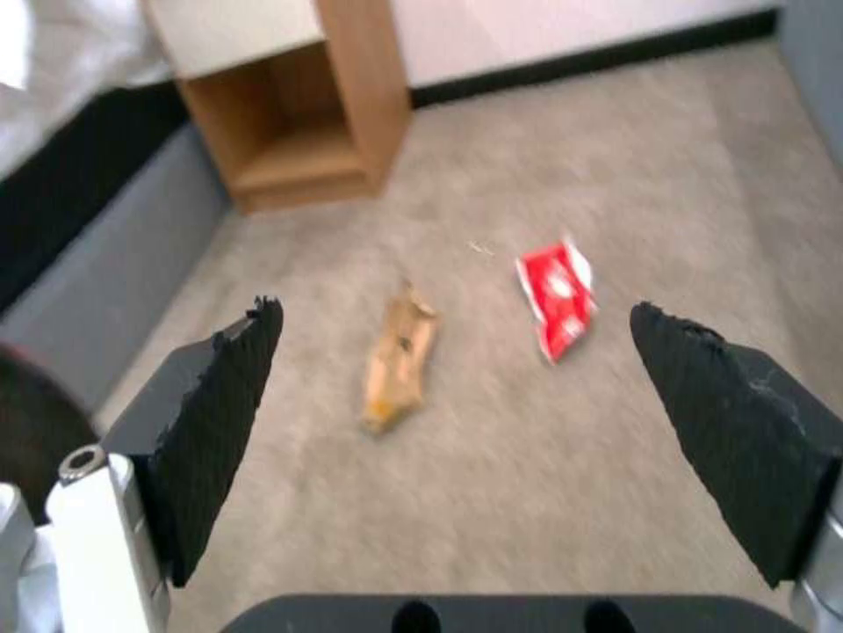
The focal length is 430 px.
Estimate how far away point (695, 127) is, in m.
0.810
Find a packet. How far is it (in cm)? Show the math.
Position in the image: (558, 294)
Edges: (532, 308), (592, 289)
Apparent size = sqrt((592 - 532)^2 + (308 - 289)^2) = 63 px
Physical size ≈ 9.3 cm
Depth = focal length * physical size / apparent size = 430 * 9.3 / 63 = 63.5 cm
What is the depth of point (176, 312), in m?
0.939
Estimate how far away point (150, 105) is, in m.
0.972
